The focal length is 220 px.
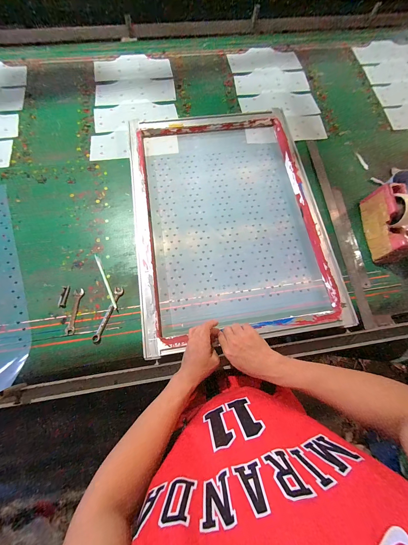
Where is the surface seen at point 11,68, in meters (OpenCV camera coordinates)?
(-0.693, -0.733, 0.807)

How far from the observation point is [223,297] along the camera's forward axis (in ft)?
1.966

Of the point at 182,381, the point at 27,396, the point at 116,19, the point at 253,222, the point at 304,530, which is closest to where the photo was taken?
the point at 304,530

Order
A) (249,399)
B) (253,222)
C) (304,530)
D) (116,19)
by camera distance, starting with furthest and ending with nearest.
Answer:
(116,19), (253,222), (249,399), (304,530)

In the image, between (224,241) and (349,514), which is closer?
(349,514)

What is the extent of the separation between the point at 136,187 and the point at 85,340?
442 mm

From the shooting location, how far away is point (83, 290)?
0.588 m

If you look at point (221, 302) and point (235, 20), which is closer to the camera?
point (221, 302)

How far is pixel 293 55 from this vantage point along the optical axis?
0.874 metres

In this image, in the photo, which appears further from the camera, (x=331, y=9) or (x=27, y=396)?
(x=331, y=9)

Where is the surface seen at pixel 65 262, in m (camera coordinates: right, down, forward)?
(-0.376, -0.027, 0.609)

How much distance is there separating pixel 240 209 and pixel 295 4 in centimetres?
90.8

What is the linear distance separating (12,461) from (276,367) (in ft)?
5.477

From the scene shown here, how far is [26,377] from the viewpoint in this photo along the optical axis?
501 mm

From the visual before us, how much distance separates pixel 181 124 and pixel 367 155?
0.627 meters

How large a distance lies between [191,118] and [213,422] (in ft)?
2.794

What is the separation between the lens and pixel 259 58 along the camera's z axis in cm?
87.5

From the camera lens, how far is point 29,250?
615mm

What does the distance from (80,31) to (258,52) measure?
69.0 centimetres

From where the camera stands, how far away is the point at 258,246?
0.648 meters

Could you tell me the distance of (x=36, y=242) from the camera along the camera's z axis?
0.620m

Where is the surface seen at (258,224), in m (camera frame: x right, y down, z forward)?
(0.163, -0.144, 0.670)

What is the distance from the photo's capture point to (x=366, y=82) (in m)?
0.835
